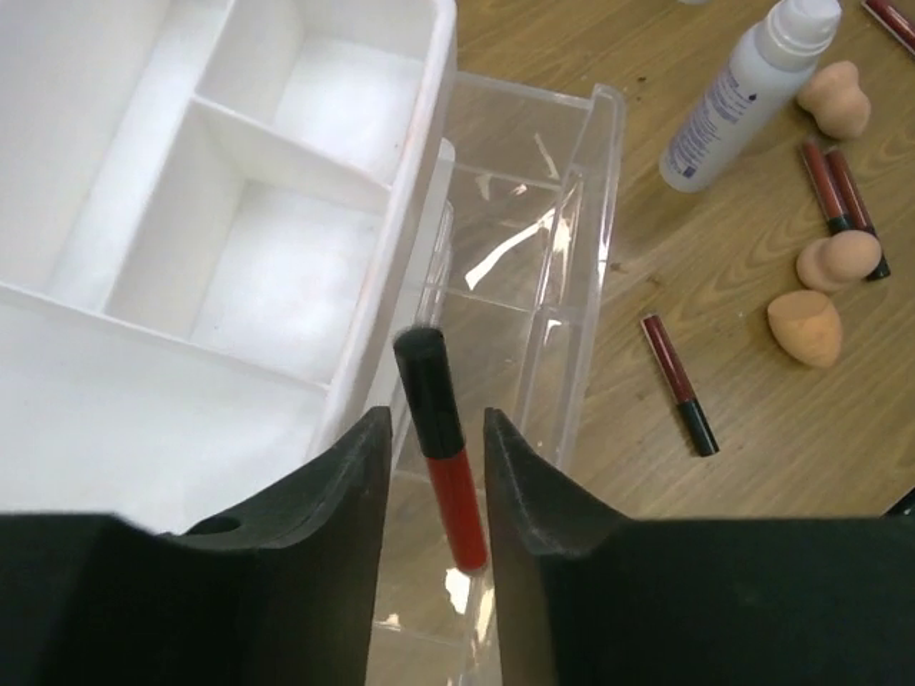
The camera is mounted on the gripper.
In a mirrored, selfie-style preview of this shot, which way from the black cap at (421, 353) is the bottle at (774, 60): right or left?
left
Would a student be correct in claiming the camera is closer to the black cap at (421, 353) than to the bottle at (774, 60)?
yes
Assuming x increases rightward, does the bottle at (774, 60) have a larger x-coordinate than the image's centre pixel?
yes
